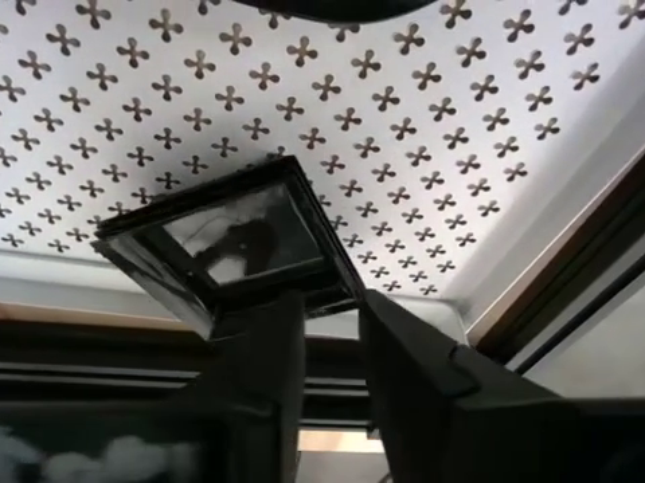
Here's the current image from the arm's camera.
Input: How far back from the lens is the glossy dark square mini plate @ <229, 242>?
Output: 130 millimeters
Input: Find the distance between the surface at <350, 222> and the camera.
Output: 149 millimeters
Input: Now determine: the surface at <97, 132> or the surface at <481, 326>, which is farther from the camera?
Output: the surface at <481, 326>
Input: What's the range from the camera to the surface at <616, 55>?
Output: 109 millimeters
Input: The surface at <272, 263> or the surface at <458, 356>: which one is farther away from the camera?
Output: the surface at <272, 263>
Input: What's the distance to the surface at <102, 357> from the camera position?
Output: 194 millimeters
